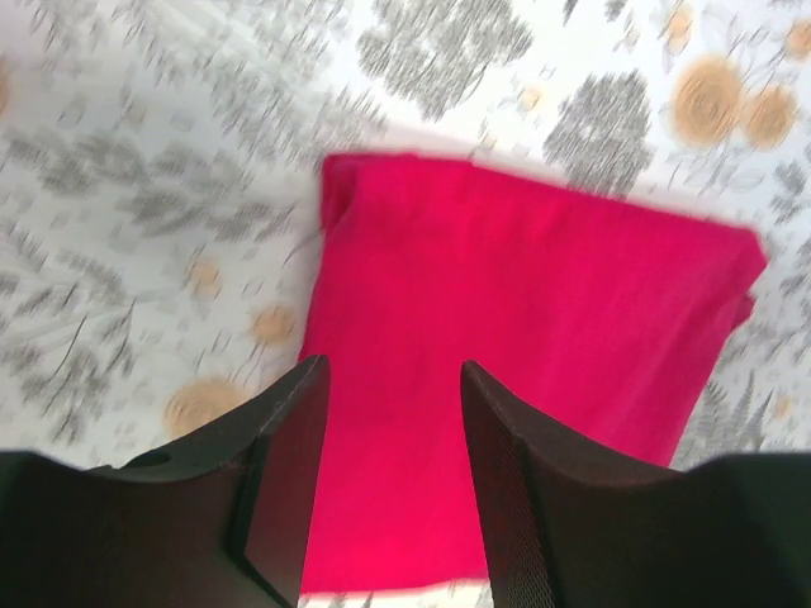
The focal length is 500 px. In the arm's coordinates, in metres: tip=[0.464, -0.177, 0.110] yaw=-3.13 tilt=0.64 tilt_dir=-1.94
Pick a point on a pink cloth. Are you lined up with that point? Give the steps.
Pink cloth: pixel (598, 304)
Going straight down, the gripper lands at: (353, 310)
Gap right in the image ~ 0.116 m
Gap up in the image ~ -0.005 m
Image right, in the arm's axes = (cos(yaw), sin(yaw)) = (cos(-3.13), sin(-3.13)) = (-1.000, -0.012)
Image up, in the arm's axes = (-sin(yaw), cos(yaw)) = (0.012, -1.000)
Move = gap right * image right + gap up * image up = 0.116 * (-1.000, -0.012) + (-0.005) * (0.012, -1.000) = (-0.116, 0.004) m
Target = tip + move = (0.464, -0.177) + (-0.116, 0.004) = (0.348, -0.173) m
Distance to move = sqrt((-0.116)**2 + 0.004**2) = 0.116 m
Lined up (within 0.02 m)? 0.116 >= 0.02, so no
